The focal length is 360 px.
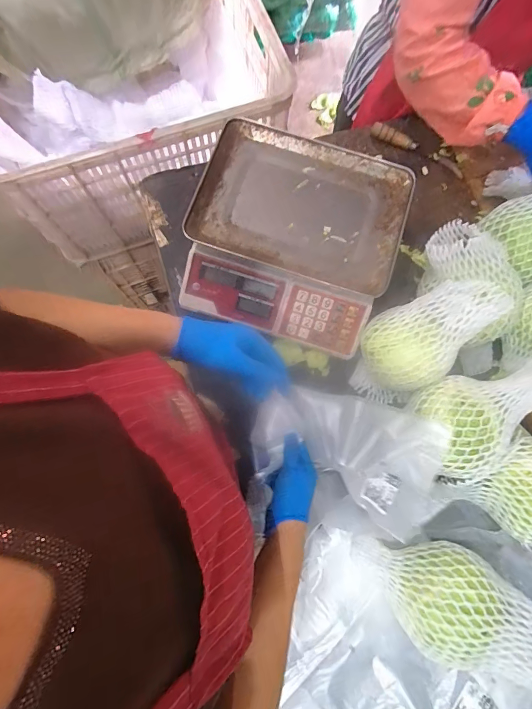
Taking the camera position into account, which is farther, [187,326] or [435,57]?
[435,57]

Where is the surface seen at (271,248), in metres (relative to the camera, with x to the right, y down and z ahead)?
(0.009, -0.164, 0.555)

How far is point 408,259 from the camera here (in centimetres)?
66.3

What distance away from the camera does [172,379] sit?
1.082 ft

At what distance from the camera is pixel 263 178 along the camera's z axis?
0.582 m

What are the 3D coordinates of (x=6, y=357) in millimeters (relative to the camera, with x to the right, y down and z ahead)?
(-163, 2, 225)

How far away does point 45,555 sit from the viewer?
7.09 inches

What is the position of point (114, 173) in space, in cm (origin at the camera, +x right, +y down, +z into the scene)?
(-29.7, -35.4, 70.2)

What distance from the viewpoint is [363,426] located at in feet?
1.487

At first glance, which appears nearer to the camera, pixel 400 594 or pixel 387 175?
pixel 400 594

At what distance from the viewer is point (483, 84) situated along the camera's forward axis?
52.9 centimetres

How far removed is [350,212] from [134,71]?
65.4 centimetres

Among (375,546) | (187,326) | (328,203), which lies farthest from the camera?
(328,203)

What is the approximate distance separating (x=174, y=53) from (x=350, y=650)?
1230mm

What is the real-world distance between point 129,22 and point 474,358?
973 millimetres

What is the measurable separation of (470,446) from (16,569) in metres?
0.496

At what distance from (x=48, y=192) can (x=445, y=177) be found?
76.1 centimetres

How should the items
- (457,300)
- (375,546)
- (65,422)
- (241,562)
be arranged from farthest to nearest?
(375,546)
(457,300)
(241,562)
(65,422)

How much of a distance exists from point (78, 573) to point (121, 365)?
0.152 meters

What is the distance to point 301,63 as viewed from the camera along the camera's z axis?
1.722 m

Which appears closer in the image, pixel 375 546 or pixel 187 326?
pixel 187 326

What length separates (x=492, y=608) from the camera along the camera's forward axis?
17.34 inches

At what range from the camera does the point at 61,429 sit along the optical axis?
0.736 ft
